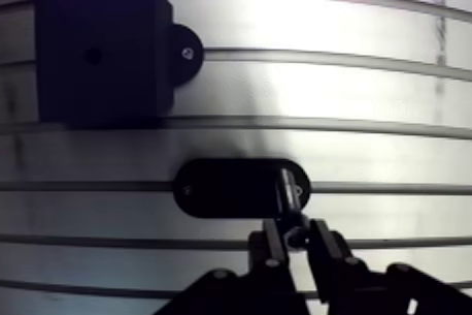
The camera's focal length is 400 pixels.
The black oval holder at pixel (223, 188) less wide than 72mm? Yes
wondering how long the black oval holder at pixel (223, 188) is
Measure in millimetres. 104
